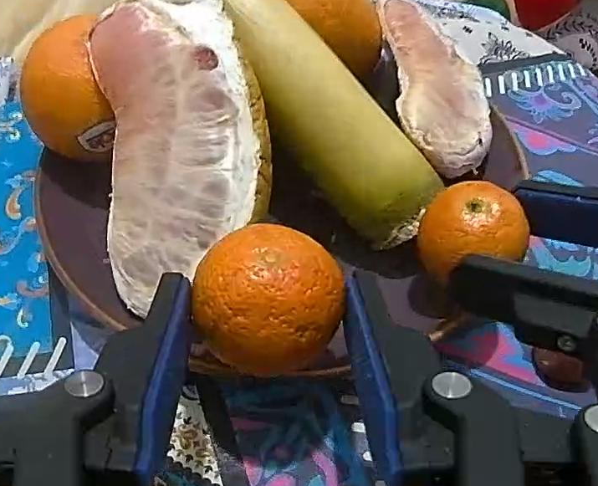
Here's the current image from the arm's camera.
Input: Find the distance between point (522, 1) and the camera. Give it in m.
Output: ~0.501 meters.
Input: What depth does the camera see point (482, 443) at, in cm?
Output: ~6.9 centimeters.
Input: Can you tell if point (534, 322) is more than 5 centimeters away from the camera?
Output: Yep.
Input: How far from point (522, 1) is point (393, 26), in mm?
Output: ~404 millimeters.
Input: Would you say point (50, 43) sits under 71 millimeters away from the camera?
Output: Nope.
